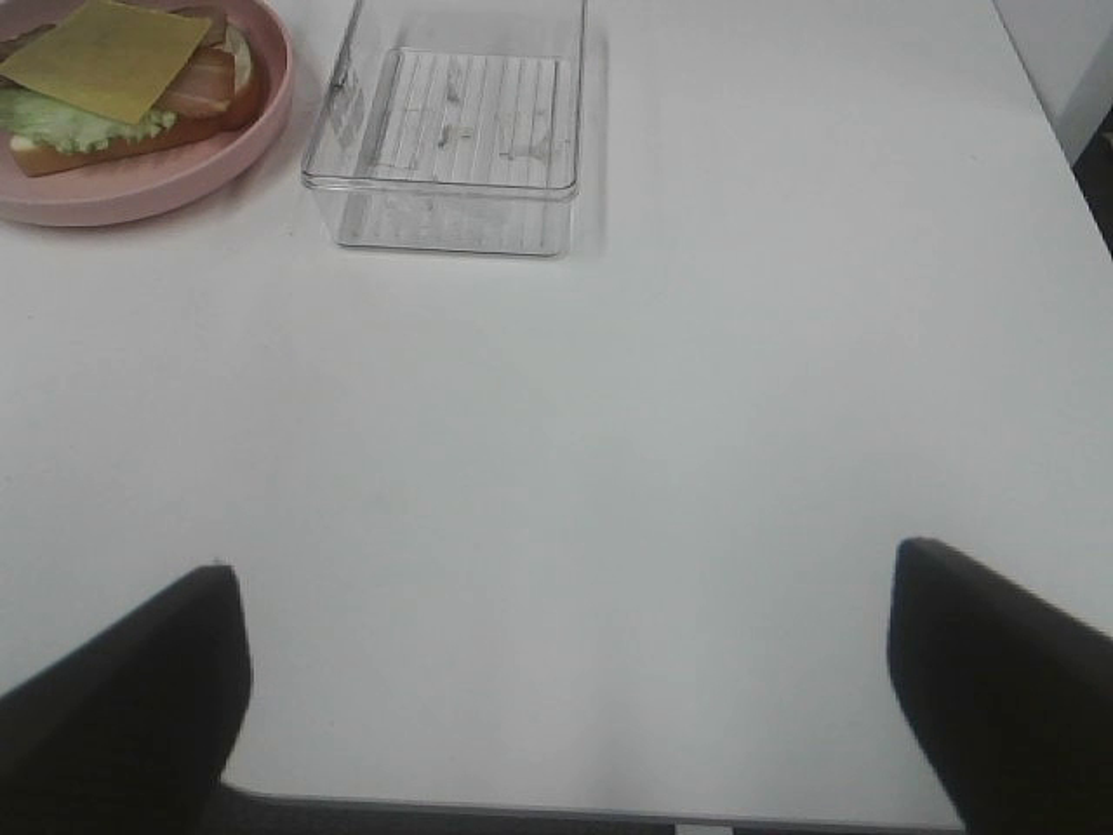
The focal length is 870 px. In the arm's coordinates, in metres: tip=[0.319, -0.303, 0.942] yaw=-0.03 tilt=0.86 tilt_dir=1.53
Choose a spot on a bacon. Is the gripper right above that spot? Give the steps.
Bacon: at (202, 91)
Spot straight below the gripper: (529, 766)
Gap right in the picture ≈ -0.182 m
Gap up in the picture ≈ 0.340 m
Picture right, in the arm's axes = (cos(yaw), sin(yaw)) = (cos(-0.03), sin(-0.03)) = (1.000, -0.030)
Picture up, in the arm's axes = (-sin(yaw), cos(yaw)) = (0.030, 1.000)
Move = gap right × picture right + gap up × picture up = -0.182 × (1.000, -0.030) + 0.340 × (0.030, 1.000) = (-0.172, 0.345) m
Target = tip + move = (0.319, -0.303) + (-0.172, 0.345) = (0.147, 0.042) m
Distance to move = √((-0.172)² + 0.345²) = 0.385 m
Lined up (within 0.02 m)? 0.385 ≥ 0.02, so no
